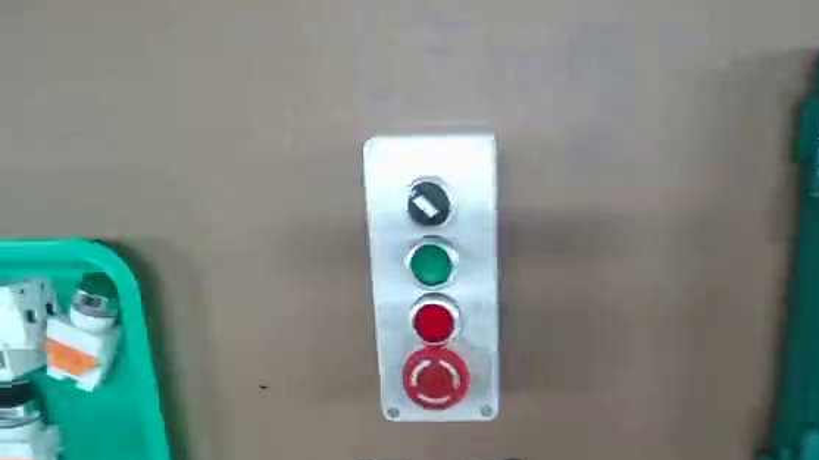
How much jaw opening does the red emergency stop button @ [435, 374] require? Give it in centimetres. Answer in JSON.
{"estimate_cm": 3.8}
